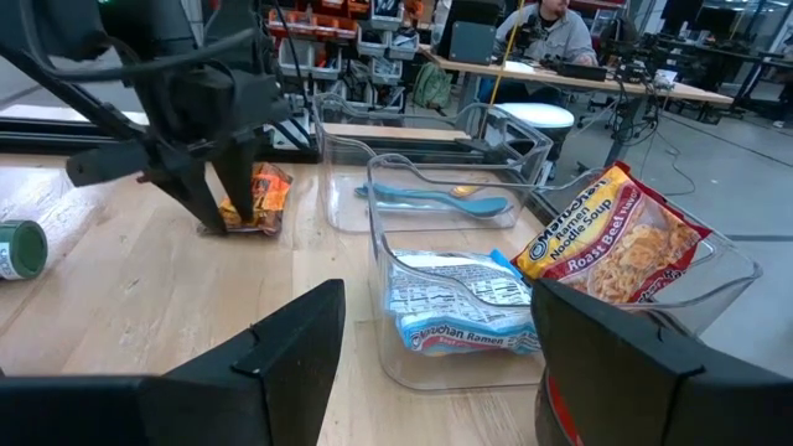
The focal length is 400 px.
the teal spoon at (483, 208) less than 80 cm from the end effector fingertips Yes.
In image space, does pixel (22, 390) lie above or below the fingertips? Below.
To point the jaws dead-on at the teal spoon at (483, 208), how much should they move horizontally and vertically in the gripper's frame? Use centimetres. 9.2 cm right, 9.7 cm down.
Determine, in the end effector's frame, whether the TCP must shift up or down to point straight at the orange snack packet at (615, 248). Down.
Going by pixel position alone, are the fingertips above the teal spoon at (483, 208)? No.
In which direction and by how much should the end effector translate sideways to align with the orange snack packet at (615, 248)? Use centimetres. 16.5 cm right.
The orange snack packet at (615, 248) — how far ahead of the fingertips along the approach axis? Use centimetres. 20.0 cm.
